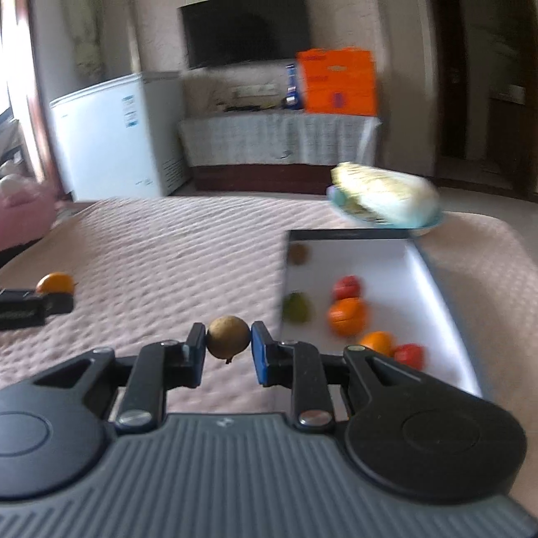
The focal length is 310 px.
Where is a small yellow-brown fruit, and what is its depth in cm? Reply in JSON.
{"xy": [229, 335], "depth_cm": 12.8}
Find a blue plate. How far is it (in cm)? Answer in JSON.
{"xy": [339, 200], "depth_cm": 51.0}
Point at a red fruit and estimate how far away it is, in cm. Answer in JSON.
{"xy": [349, 288], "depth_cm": 29.6}
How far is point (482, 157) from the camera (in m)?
2.335
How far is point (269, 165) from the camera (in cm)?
180.9
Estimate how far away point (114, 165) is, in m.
1.929
